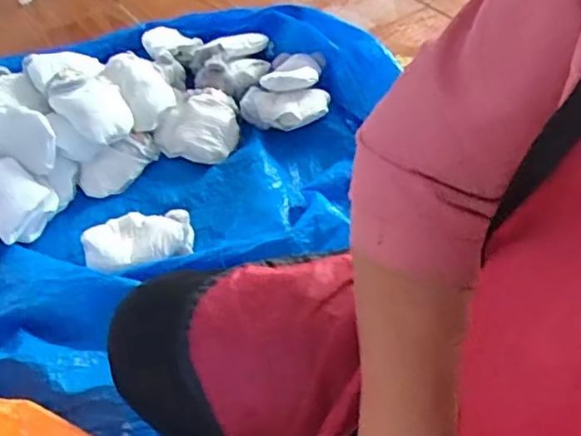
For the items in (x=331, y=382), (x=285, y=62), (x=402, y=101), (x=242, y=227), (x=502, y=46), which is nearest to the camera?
(x=502, y=46)

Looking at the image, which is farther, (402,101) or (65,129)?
(65,129)

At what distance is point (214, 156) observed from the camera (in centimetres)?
120.2

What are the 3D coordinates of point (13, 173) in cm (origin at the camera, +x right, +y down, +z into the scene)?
(-48.0, -7.7, 107.1)

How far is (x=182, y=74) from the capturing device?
1292 mm

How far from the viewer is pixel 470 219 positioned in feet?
1.168

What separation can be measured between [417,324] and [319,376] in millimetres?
108

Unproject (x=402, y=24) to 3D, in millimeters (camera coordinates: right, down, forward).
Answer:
(275, -475, 1514)

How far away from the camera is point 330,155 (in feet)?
3.822

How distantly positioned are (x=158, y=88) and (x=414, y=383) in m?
0.988

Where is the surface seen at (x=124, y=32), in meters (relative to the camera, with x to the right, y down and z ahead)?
(-0.378, -0.423, 1.404)

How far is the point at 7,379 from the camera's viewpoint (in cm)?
83.9

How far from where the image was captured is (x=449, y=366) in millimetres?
356

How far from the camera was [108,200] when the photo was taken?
45.40 inches

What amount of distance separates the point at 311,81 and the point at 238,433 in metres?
0.885

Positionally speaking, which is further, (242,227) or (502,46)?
(242,227)

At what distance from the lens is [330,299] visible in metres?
0.484

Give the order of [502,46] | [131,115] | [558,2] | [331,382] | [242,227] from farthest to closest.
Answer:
[131,115]
[242,227]
[331,382]
[502,46]
[558,2]

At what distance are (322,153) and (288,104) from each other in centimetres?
13.2

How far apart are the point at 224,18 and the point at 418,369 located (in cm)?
118.3

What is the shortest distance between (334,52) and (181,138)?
364mm

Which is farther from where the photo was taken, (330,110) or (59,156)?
(330,110)

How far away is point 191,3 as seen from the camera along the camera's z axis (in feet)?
5.540
